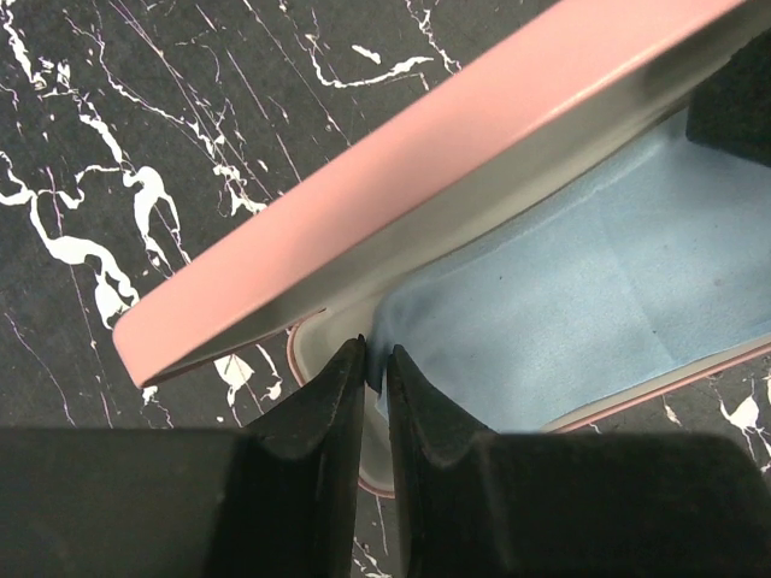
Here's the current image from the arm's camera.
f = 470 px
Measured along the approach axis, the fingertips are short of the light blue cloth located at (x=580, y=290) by 0.9 cm.
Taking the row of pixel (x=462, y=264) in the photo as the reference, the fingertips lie below it.
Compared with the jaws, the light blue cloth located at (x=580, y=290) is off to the right.
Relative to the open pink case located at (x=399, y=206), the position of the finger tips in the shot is lower.
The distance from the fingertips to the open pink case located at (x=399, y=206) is 8.2 cm.
